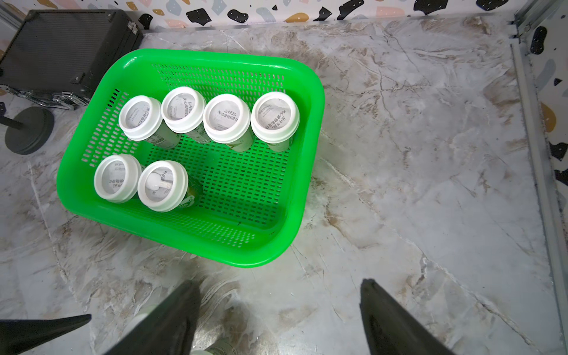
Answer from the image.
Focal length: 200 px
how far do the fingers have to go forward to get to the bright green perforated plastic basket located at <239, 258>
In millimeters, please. 100
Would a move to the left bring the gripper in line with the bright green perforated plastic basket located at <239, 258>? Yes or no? yes
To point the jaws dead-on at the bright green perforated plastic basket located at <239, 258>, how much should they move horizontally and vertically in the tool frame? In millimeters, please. 47 left / 89 down
